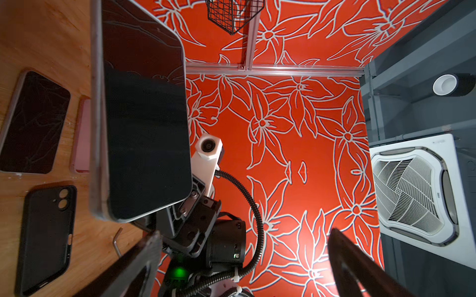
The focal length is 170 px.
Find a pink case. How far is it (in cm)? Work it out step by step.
Position in the image: (82, 136)
Edge pixels: (79, 172), (83, 96)
Apparent span = sqrt((83 - 79)**2 + (172 - 96)**2) = 76 px
True span ~ 15.1 cm
Distance from the camera = focal length * true span / apparent span = 170 * 15.1 / 76 = 33.8 cm
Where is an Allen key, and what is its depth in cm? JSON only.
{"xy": [117, 250], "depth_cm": 45.7}
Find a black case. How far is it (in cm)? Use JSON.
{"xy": [46, 239], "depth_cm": 28.5}
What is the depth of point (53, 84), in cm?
28.8
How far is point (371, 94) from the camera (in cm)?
246.2
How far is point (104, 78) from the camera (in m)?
0.102
